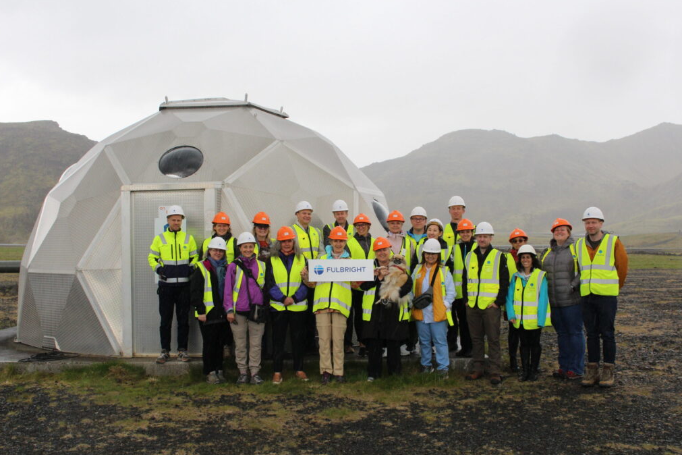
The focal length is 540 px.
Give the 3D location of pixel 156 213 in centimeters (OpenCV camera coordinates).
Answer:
(-280, -21, 818)

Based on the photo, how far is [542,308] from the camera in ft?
23.6

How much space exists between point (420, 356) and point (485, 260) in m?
1.88

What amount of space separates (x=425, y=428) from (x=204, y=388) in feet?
9.76

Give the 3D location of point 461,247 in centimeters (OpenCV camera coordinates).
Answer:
(175, 29, 783)

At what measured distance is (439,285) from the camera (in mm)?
7388

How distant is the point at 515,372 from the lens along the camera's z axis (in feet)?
25.7

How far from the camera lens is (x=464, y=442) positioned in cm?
525

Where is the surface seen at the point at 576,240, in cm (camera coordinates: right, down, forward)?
(325, 18, 743)

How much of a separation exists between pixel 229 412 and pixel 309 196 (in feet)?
12.8

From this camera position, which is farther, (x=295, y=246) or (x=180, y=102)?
(x=180, y=102)

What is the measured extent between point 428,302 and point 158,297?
4010 mm

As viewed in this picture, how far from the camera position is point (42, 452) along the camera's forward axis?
5.03 m

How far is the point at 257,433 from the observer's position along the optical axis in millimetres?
5501

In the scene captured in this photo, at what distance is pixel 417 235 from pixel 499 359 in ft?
7.23

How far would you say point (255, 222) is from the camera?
24.8 ft

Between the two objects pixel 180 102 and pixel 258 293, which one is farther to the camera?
pixel 180 102

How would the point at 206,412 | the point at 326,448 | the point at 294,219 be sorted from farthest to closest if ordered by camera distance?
the point at 294,219
the point at 206,412
the point at 326,448

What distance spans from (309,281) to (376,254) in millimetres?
982

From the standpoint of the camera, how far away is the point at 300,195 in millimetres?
8843

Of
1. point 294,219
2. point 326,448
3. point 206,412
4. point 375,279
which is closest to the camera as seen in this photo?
point 326,448

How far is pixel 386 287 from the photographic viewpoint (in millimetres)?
7165

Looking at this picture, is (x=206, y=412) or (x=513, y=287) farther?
(x=513, y=287)
